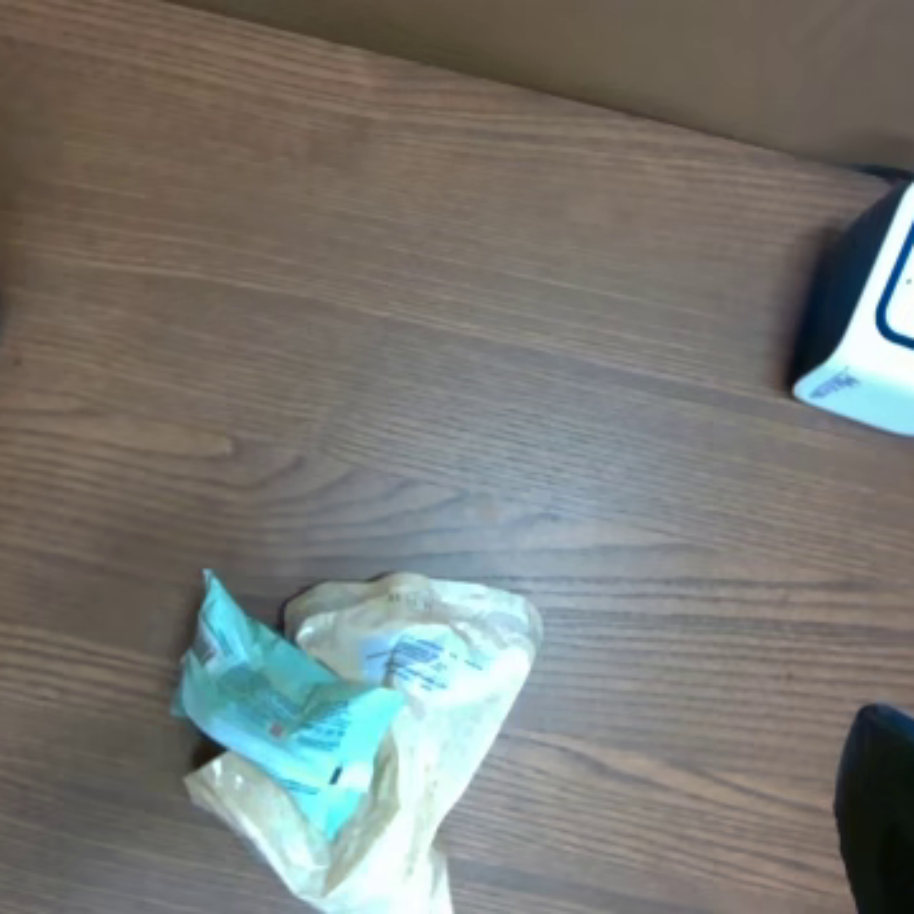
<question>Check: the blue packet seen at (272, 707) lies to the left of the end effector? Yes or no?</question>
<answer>yes</answer>
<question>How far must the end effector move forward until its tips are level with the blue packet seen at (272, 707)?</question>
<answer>8.6 inches</answer>
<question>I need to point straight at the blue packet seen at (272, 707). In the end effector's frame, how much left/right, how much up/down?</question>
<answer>left 2.1 inches, down 7.7 inches</answer>
